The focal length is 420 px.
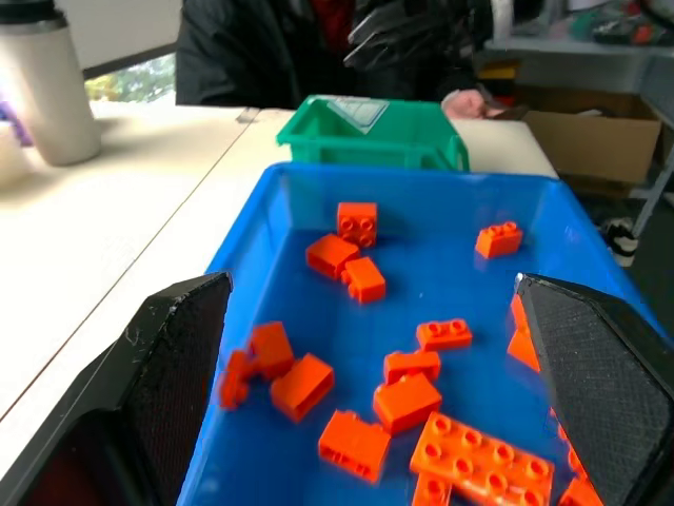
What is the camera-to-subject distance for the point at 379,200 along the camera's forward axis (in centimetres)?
33.4

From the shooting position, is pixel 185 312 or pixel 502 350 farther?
pixel 502 350

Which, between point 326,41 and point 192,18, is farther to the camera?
point 326,41

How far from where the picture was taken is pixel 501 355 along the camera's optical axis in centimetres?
24.6

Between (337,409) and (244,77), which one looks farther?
(244,77)

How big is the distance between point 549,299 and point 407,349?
0.550ft

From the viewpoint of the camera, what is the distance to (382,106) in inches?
16.10

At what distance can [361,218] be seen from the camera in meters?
0.32

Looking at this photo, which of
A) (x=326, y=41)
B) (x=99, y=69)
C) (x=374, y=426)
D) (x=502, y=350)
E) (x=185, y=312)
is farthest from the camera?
(x=99, y=69)

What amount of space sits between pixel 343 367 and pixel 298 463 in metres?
0.06

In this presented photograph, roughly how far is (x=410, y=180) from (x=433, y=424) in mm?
189

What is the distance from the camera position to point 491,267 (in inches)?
12.28

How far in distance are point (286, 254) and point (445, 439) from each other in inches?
7.03

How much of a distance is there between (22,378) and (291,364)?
0.16 metres

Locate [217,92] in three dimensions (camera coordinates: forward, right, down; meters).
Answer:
(0.658, -0.191, -0.260)

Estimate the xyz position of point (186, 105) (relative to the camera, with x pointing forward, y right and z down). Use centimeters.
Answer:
(65.5, -23.9, -23.7)

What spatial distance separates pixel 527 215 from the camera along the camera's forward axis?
1.072 ft

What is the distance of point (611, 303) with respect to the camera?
7.2 centimetres

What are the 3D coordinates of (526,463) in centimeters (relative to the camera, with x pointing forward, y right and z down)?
(18.5, 8.5, 9.4)

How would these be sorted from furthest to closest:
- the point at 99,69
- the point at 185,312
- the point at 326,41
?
the point at 99,69, the point at 326,41, the point at 185,312

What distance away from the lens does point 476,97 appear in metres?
0.72

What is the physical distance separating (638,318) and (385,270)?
0.24 m

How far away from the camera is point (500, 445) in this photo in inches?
7.43
